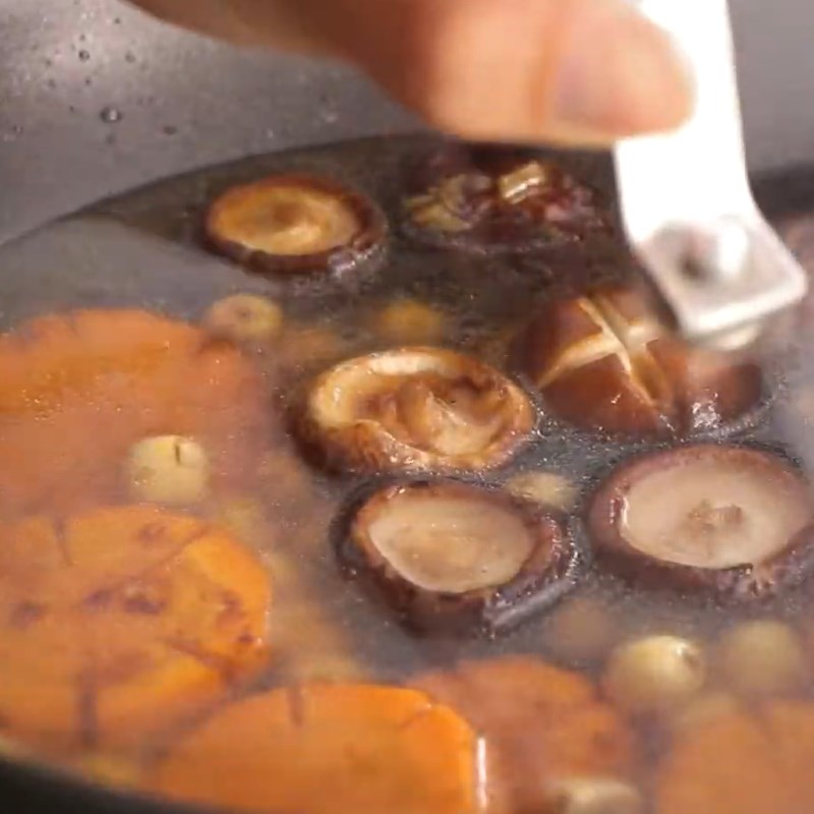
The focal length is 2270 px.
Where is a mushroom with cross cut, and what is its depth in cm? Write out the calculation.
Pixel: (630, 368)
Edge pixels: (518, 336), (754, 405)
Apparent size = √((754 − 518)² + (405 − 336)²) = 246 px
Actual size ≈ 4.1 cm
Distance from the camera = focal length × actual size / apparent size = 2270 × 4.1 / 246 = 37.8 cm
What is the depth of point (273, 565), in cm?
35.1
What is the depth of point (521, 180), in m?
0.426
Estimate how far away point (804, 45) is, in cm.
46.0
